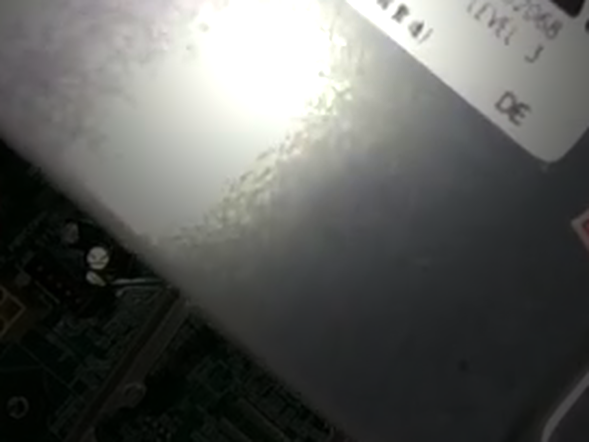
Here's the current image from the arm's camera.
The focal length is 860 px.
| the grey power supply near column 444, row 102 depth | 4.9 centimetres |
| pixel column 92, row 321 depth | 19.5 centimetres |
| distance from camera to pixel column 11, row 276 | 19.4 centimetres |
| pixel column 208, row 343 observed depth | 19.1 centimetres |
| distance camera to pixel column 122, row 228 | 5.0 centimetres |
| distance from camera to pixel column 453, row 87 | 4.9 centimetres |
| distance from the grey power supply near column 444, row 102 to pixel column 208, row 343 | 14.9 centimetres |
